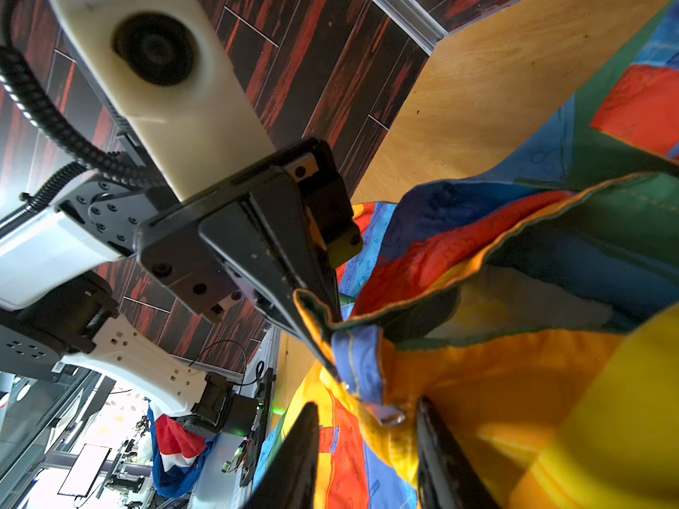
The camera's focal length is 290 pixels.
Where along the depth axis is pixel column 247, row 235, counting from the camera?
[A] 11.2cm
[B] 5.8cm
[A]

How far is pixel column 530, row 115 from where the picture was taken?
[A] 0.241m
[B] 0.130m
[A]

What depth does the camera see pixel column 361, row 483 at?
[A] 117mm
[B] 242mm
[B]

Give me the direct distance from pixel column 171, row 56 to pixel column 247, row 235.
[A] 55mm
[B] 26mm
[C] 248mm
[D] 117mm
[A]

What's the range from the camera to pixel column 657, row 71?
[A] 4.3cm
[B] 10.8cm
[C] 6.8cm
[B]

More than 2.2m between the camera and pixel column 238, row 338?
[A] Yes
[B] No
[B]

